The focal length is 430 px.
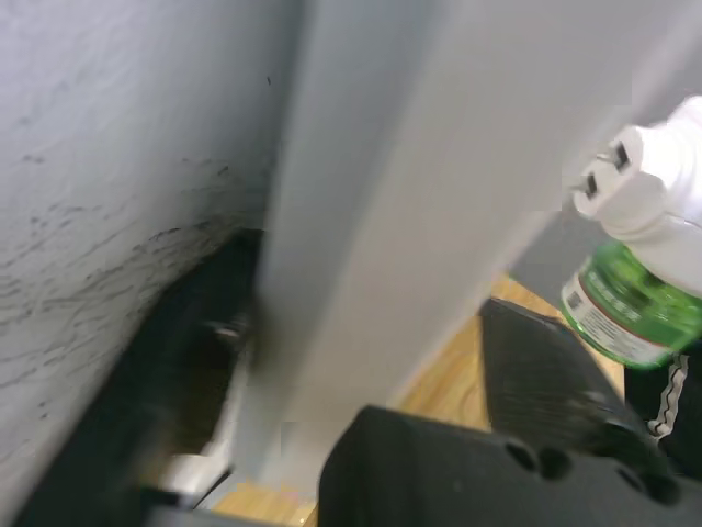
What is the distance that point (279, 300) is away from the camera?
0.07 metres

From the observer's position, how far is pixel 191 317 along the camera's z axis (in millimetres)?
63

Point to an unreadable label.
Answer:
(636,309)

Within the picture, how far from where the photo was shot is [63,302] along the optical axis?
7.7 cm

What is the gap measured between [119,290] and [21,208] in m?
0.03

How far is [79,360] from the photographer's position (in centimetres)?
9.0

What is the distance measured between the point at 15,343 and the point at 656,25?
103 millimetres

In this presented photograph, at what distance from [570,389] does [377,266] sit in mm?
40

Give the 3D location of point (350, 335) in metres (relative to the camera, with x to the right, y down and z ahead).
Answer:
(0.000, 0.012, 0.069)

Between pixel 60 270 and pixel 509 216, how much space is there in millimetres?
72

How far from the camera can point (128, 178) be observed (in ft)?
0.23

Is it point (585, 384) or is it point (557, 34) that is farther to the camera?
point (585, 384)

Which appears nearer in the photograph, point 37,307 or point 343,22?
point 343,22

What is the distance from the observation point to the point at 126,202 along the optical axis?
7.4 centimetres

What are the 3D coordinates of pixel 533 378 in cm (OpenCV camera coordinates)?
(3.2, 2.1, 7.7)

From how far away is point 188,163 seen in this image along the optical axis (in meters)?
0.08

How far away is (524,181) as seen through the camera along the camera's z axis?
5.2cm
